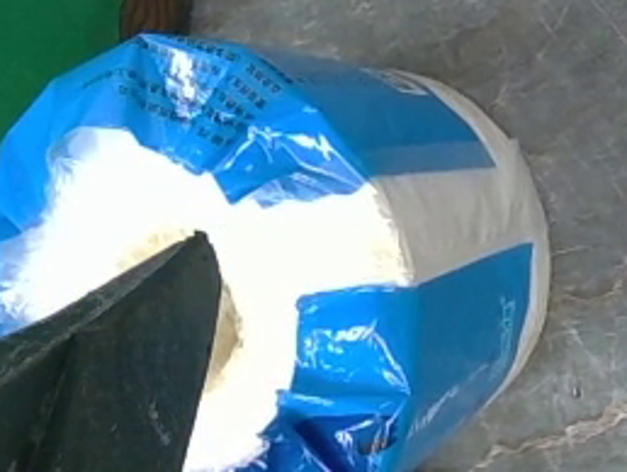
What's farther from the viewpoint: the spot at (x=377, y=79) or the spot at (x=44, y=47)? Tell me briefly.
The spot at (x=44, y=47) is more distant.

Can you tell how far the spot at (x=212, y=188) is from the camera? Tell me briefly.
Roughly 0.189 m from the viewpoint.

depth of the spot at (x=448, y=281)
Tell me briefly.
Maybe 0.192 m.

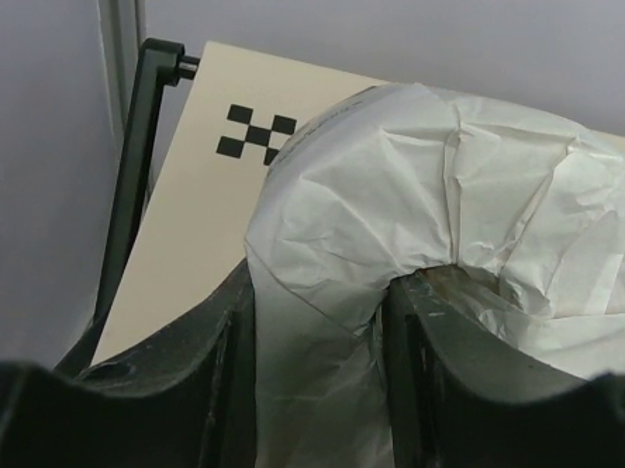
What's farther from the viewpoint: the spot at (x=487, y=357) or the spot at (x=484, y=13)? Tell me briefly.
The spot at (x=484, y=13) is more distant.

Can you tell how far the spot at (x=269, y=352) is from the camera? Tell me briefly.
Roughly 0.124 m from the viewpoint.

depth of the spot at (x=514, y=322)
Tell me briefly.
Maybe 0.126 m.

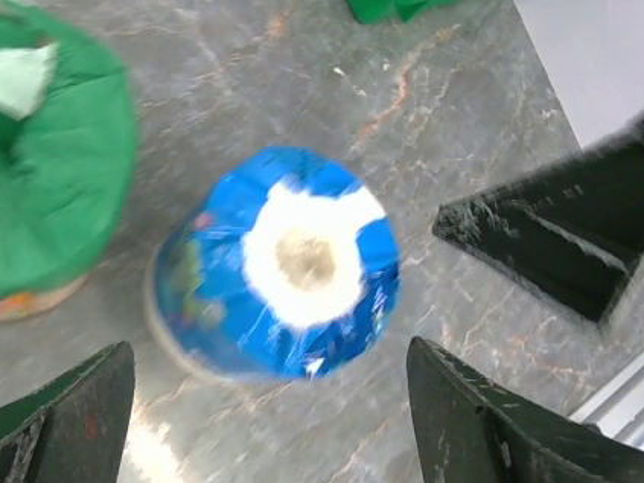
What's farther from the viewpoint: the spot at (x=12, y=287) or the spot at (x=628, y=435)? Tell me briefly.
The spot at (x=628, y=435) is more distant.

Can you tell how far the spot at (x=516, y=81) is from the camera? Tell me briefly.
Roughly 0.564 m from the viewpoint.

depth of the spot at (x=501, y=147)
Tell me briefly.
Maybe 0.532 m.

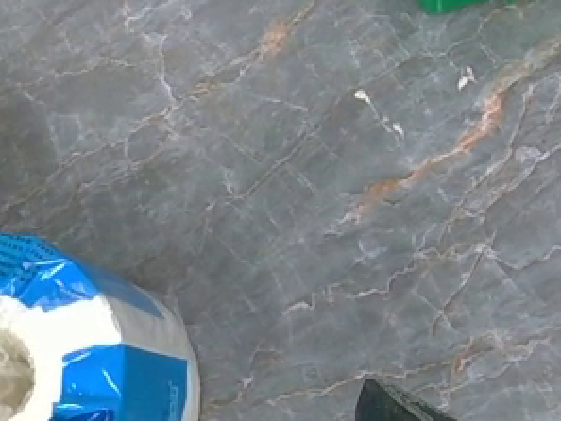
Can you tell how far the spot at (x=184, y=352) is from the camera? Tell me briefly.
Roughly 0.330 m from the viewpoint.

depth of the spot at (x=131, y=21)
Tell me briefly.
Maybe 0.418 m.

